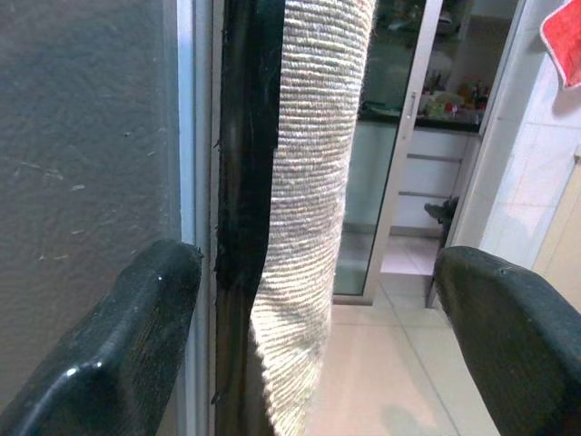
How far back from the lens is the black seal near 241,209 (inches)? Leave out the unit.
3.3
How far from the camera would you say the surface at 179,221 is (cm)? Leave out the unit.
9.8
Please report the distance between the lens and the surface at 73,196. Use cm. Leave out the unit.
9.1
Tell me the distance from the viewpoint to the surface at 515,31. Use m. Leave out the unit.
1.183
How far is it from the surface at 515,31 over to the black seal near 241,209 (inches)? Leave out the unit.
57.2
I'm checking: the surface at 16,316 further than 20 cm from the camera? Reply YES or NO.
NO
